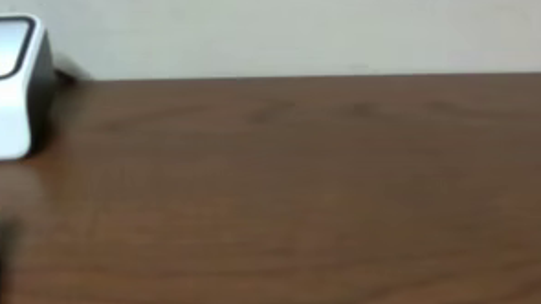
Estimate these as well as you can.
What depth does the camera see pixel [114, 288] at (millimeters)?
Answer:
Close to 344 millimeters.
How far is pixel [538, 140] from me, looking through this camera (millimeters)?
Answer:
Depth: 492 millimeters.
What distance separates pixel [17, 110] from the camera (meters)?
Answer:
0.446 meters from the camera.
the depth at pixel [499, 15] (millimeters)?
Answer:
I'd estimate 580 millimeters.
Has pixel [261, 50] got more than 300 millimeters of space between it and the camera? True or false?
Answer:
true
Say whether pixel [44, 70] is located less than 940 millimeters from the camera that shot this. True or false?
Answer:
true
